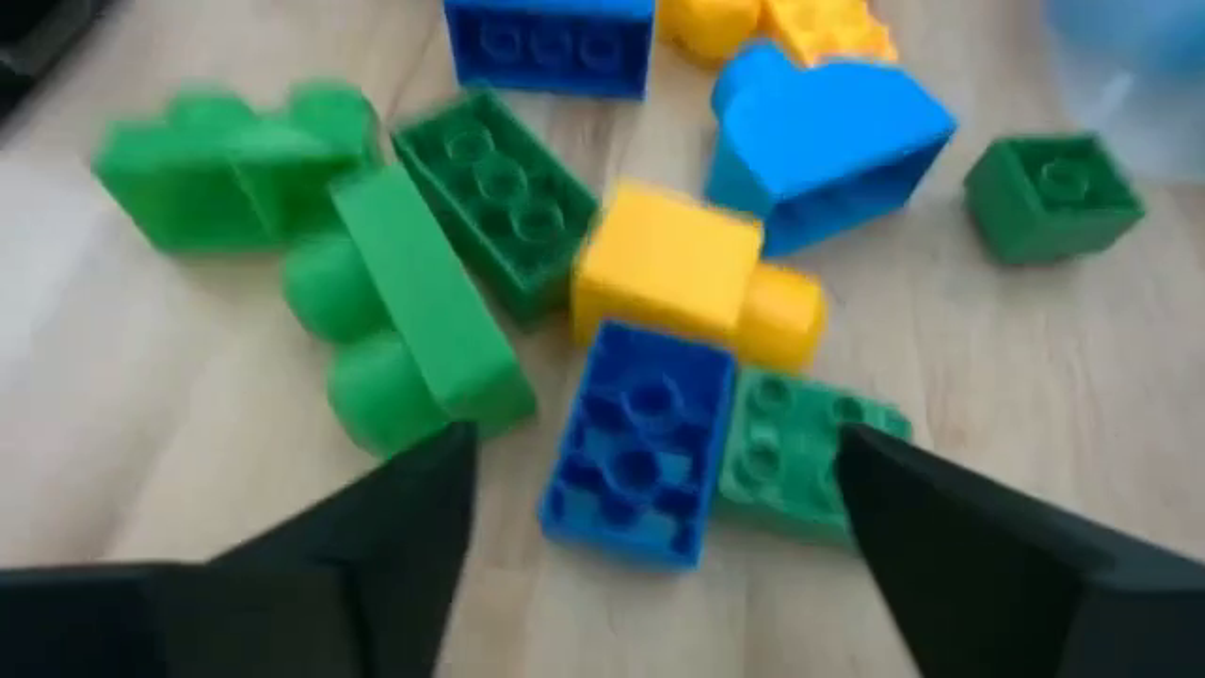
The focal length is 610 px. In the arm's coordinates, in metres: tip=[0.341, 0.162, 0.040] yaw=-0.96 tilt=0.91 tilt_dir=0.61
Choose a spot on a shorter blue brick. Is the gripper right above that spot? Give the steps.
Shorter blue brick: pixel (546, 46)
Spot straight below the gripper: (659, 471)
Error right in the image ≈ -0.028 m
Error up in the image ≈ 0.136 m
Image right, in the arm's axes = (cos(yaw), sin(yaw)) = (cos(-0.96), sin(-0.96)) = (0.574, -0.819)
Image up, in the arm's axes = (-sin(yaw), cos(yaw)) = (0.819, 0.574)
Move = error right × image right + error up × image up = -0.028 × (0.574, -0.819) + 0.136 × (0.819, 0.574) = (0.095, 0.101) m
Goal = tip + move = (0.341, 0.162) + (0.095, 0.101) = (0.436, 0.263) m
Distance to move = √(0.095² + 0.101²) = 0.139 m
Lined up (within 0.02 m)? 0.139 ≥ 0.02, so no
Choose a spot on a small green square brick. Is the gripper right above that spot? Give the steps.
Small green square brick: pixel (776, 490)
Spot straight below the gripper: (659, 471)
Error right in the image ≈ 0.025 m
Error up in the image ≈ -0.002 m
Image right, in the arm's axes = (cos(yaw), sin(yaw)) = (cos(-0.96), sin(-0.96)) = (0.574, -0.819)
Image up, in the arm's axes = (-sin(yaw), cos(yaw)) = (0.819, 0.574)
Move = error right × image right + error up × image up = 0.025 × (0.574, -0.819) + (-0.002) × (0.819, 0.574) = (0.013, -0.022) m
Goal = tip + move = (0.341, 0.162) + (0.013, -0.022) = (0.354, 0.140) m
Distance to move = √(0.013² + (-0.022)²) = 0.026 m
Lined up (within 0.02 m)? 0.026 ≥ 0.02, so no
